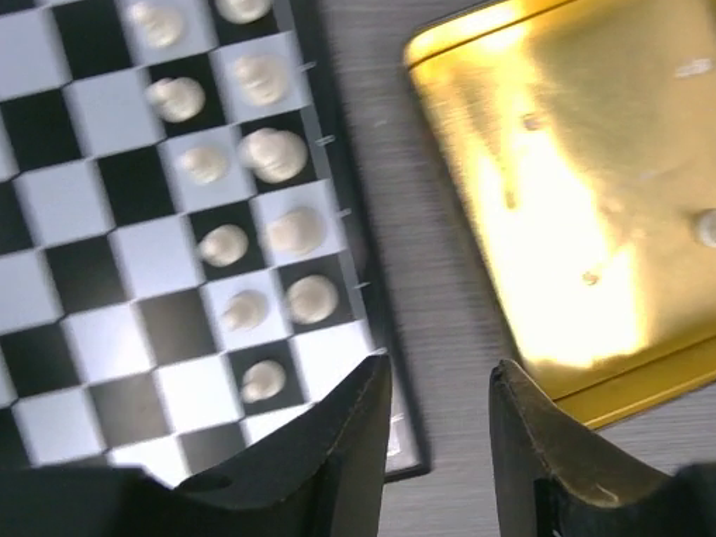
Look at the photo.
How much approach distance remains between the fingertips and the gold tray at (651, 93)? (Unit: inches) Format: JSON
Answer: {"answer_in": 6.5}
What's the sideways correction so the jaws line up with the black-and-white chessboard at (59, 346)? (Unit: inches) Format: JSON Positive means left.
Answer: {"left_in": 6.6}
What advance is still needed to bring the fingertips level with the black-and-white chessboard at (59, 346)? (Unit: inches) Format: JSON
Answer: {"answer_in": 2.9}
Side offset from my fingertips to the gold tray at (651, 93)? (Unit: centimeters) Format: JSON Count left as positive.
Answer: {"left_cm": -9.6}
